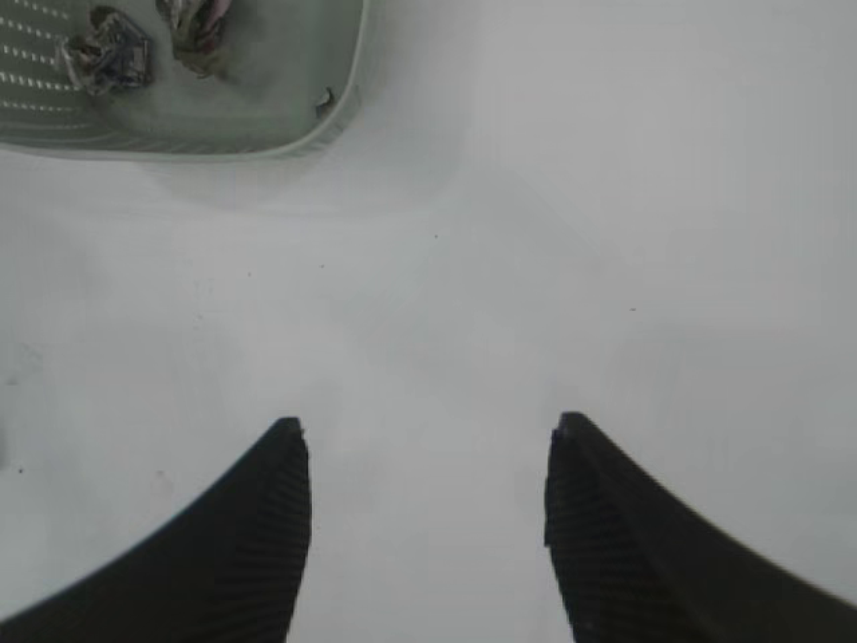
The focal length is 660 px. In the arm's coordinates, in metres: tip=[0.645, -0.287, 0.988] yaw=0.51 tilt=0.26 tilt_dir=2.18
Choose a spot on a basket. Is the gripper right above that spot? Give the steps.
Basket: at (296, 50)
Where the gripper would land: (427, 282)
Gap right in the picture ~ -0.060 m
Gap up in the picture ~ 0.107 m
Picture right, in the arm's axes = (cos(yaw), sin(yaw)) = (cos(0.51), sin(0.51)) = (0.873, 0.488)
Picture up, in the arm's axes = (-sin(yaw), cos(yaw)) = (-0.488, 0.873)
Move = gap right * picture right + gap up * picture up = -0.060 * (0.873, 0.488) + 0.107 * (-0.488, 0.873) = (-0.105, 0.064) m
New position = tip + move = (0.645, -0.287) + (-0.105, 0.064) = (0.540, -0.223) m
Distance to move = sqrt((-0.105)**2 + 0.064**2) = 0.123 m
Lined up (within 0.02 m)? 0.123 >= 0.02, so no
